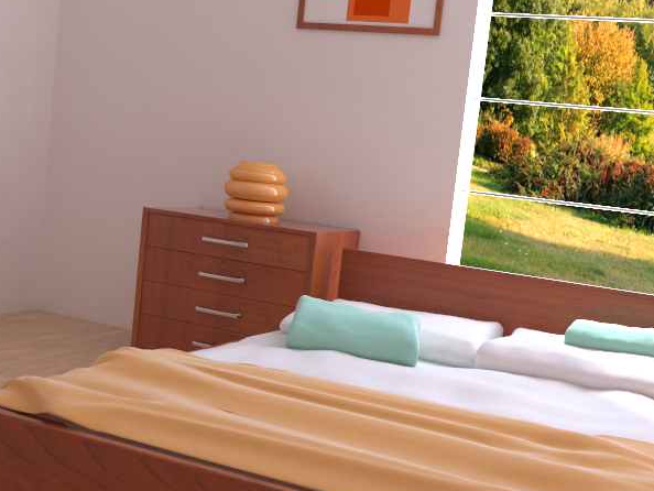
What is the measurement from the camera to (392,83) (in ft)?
13.2

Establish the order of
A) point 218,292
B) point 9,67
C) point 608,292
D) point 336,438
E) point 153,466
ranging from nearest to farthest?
1. point 153,466
2. point 336,438
3. point 608,292
4. point 218,292
5. point 9,67

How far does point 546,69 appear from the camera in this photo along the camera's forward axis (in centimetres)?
576

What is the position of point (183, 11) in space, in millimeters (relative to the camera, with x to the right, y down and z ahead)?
(-649, -1056, 4447)

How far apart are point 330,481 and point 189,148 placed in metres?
2.87

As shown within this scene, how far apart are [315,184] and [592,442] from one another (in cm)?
228

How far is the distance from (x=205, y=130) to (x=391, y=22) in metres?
0.99

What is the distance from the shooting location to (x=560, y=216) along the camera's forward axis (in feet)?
19.0

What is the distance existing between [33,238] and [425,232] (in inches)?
79.1

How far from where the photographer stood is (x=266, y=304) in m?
3.84

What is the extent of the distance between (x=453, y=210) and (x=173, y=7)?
1618 millimetres

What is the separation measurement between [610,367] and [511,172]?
3.06m

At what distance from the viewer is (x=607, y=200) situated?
18.7ft

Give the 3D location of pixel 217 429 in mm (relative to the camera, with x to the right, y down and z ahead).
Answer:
(-223, 376, 1981)

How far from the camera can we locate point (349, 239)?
4019 millimetres

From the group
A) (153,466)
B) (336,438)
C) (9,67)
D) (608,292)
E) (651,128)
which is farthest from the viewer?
(651,128)

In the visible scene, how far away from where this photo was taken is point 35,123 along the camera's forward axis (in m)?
4.70

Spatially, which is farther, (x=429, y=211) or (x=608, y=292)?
(x=429, y=211)

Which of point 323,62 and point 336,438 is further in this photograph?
point 323,62

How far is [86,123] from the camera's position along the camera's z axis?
4701mm

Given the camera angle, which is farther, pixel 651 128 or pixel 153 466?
pixel 651 128

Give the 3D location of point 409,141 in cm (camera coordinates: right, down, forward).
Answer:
(34, -42, 400)

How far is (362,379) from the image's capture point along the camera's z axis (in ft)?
8.84
